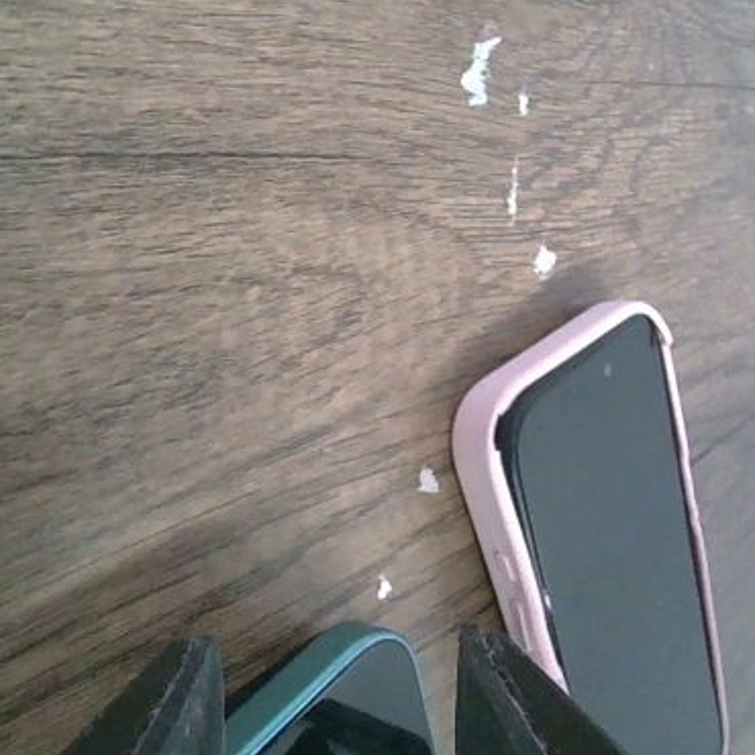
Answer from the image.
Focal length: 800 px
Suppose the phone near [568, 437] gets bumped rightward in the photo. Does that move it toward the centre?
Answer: no
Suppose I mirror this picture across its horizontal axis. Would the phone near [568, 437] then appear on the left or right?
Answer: right
